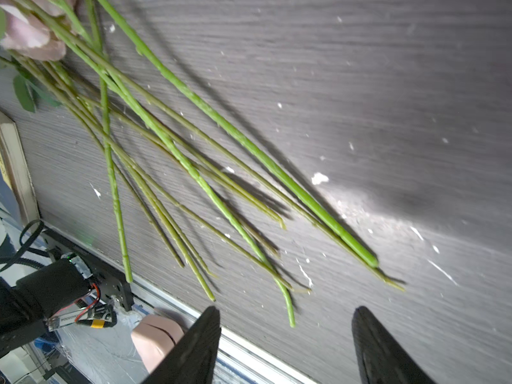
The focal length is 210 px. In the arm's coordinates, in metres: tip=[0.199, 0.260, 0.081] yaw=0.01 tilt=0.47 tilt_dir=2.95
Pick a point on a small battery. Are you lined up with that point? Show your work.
Small battery: pixel (70, 319)
Going straight down, the gripper lands at: (328, 236)
Error right in the image ≈ -0.352 m
Error up in the image ≈ -0.189 m
Image right, in the arm's axes = (cos(yaw), sin(yaw)) = (cos(0.01), sin(0.01)) = (1.000, 0.010)
Image up, in the arm's axes = (-sin(yaw), cos(yaw)) = (-0.010, 1.000)
Move = error right × image right + error up × image up = -0.352 × (1.000, 0.010) + (-0.189) × (-0.010, 1.000) = (-0.350, -0.193) m
Goal = tip + move = (0.199, 0.260) + (-0.350, -0.193) = (-0.151, 0.067) m
Distance to move = √((-0.350)² + (-0.193)²) = 0.400 m
Lined up (within 0.02 m)? 0.400 ≥ 0.02, so no
